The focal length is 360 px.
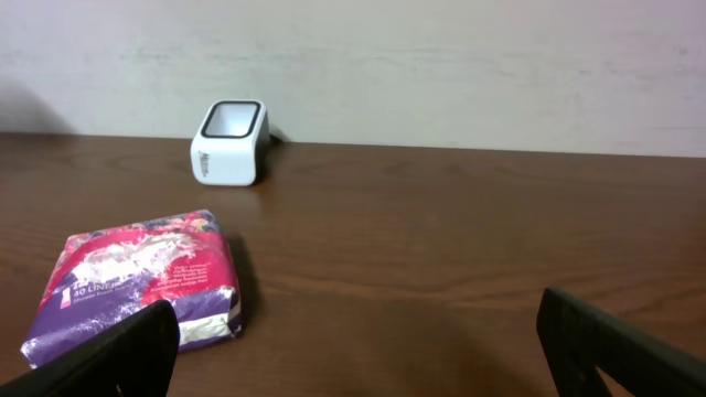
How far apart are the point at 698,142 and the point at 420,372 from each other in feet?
1.996

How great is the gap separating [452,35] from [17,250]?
1.954ft

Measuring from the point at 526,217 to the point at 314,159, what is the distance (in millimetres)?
313

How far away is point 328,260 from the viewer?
36.4 cm

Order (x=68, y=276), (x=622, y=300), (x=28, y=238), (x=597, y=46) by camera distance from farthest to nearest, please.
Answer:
(x=597, y=46) → (x=28, y=238) → (x=622, y=300) → (x=68, y=276)

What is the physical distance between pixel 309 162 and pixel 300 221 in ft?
0.508

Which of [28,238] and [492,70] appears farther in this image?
[492,70]

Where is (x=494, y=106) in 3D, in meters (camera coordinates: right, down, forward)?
(0.226, -0.141, 0.555)

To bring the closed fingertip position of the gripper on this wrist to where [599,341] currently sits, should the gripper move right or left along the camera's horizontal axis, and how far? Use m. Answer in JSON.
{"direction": "right", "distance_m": 0.051}

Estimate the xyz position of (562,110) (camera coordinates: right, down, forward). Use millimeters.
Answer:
(327, -133, 548)

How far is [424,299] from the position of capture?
318 mm

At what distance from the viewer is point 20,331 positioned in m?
0.291

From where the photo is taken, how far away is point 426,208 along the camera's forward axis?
1.454 ft

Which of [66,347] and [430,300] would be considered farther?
[430,300]

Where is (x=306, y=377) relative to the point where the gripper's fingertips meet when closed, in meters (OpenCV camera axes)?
(-0.031, 0.095, 0.161)

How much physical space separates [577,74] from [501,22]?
0.457 feet

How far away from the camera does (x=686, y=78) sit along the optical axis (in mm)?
506

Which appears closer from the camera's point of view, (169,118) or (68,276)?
(68,276)

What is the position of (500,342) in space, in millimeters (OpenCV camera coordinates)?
(118, 114, 279)

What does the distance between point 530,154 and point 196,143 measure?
50.6 cm

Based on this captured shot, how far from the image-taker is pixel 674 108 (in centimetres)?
52.9

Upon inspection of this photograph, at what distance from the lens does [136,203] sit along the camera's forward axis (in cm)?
45.7

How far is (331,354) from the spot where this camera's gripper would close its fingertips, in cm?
19.7

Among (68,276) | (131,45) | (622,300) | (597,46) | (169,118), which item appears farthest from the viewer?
(169,118)

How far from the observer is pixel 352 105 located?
1.904ft

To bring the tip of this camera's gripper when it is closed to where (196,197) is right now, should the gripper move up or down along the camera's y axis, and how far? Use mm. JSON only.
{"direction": "up", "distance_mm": 34}

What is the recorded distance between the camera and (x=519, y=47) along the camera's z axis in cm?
50.9
